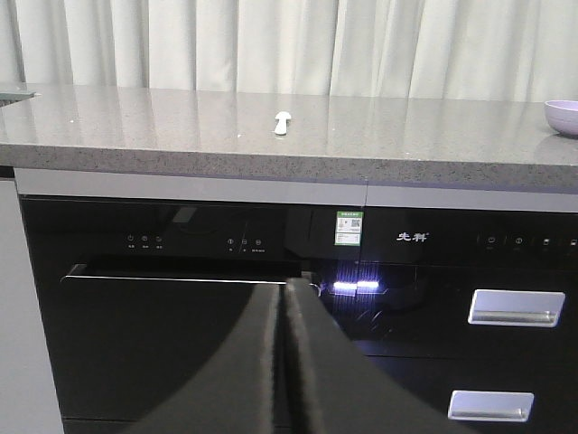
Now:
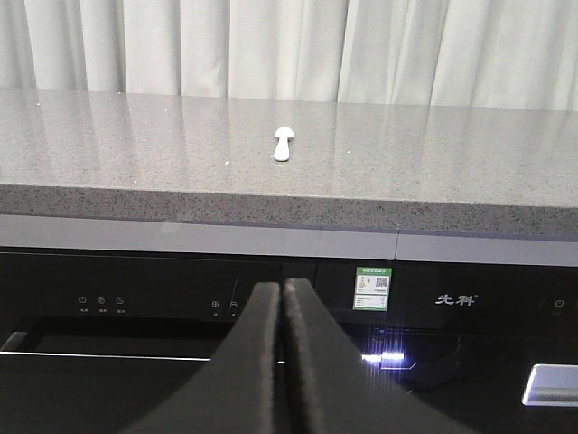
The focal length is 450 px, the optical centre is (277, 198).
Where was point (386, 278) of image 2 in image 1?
[359, 219]
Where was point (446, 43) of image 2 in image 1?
[421, 45]
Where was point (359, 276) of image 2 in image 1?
[339, 218]
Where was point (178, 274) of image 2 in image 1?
[202, 217]
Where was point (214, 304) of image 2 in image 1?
[229, 241]
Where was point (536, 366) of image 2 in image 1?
[476, 291]
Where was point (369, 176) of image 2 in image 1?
[347, 144]
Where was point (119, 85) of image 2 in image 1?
[144, 82]
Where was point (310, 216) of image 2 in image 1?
[301, 171]
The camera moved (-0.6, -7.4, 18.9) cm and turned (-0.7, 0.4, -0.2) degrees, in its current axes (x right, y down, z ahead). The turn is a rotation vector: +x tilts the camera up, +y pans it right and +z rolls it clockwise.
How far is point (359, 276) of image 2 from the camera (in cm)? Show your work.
In image 1: (339, 218)
Lens distortion: small
With the camera's turn undone = (339, 218) rotated by (0.7, -0.4, 0.2) degrees = (336, 213)
Disparity in y = 213 - 276 = -63 px
Pixels from centre = 213 - 198 = 15 px
Depth = (focal length * move down - pixels from centre * move ahead) / disparity = (450 * (-7.4) - 15 * 18.9) / (-63) = (-3330 - 283.5) / (-63) = -3613.5 / (-63) = 57.4 cm
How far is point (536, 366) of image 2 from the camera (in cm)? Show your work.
In image 1: (476, 291)
Lens distortion: small
With the camera's turn undone = (476, 291) rotated by (0.7, -0.4, 0.2) degrees = (471, 286)
Disparity in y = 286 - 366 = -80 px
Pixels from centre = 286 - 198 = 88 px
Depth = (focal length * move down - pixels from centre * move ahead) / disparity = (450 * (-7.4) - 88 * 18.9) / (-80) = (-3330 - 1663.2) / (-80) = -4993.2 / (-80) = 62.4 cm
